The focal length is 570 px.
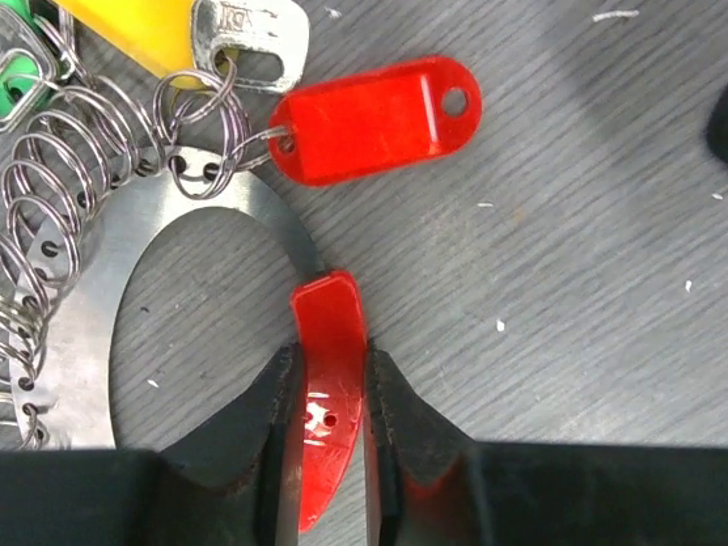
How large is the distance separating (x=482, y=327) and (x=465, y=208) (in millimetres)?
33

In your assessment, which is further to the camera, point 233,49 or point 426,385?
point 426,385

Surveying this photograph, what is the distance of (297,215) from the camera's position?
138 mm

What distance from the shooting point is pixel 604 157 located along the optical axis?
137mm

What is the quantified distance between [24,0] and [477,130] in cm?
10.2

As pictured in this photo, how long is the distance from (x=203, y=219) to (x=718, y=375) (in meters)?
0.146

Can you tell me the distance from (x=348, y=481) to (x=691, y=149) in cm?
12.6

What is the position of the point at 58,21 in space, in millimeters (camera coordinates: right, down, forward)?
(-66, -54, 120)

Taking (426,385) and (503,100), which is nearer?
(503,100)

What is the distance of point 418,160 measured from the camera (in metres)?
0.131

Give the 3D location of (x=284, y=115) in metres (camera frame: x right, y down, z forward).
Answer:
(-0.018, -0.035, 0.127)

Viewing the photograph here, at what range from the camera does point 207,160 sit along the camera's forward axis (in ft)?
0.433

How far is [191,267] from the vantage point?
5.55 inches

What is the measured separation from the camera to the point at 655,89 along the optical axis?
0.133 meters

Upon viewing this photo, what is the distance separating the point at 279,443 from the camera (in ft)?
0.268

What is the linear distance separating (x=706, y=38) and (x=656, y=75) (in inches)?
0.49

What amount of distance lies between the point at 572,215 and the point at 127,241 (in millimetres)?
110

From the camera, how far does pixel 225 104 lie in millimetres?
128

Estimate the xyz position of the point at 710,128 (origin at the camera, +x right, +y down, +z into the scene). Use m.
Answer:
(0.051, -0.021, 0.086)

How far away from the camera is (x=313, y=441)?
0.152 m

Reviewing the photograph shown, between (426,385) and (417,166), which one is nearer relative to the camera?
(417,166)
